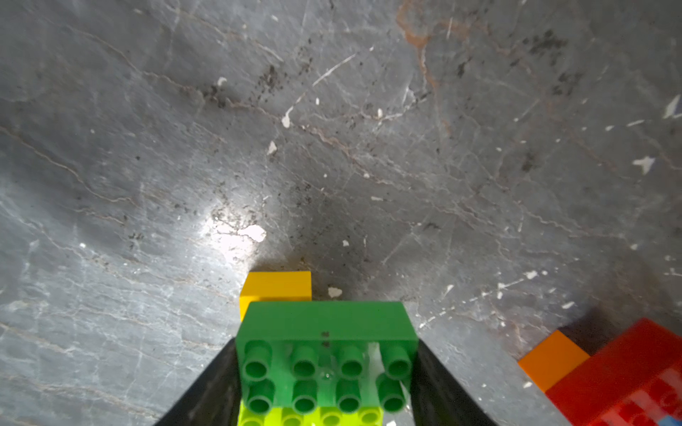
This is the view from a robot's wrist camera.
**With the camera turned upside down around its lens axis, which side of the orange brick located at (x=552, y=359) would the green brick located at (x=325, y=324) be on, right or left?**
Right

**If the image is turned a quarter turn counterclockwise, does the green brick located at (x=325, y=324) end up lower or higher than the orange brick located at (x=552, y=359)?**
Lower

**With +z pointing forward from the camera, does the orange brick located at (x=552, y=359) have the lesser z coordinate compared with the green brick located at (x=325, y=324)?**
No

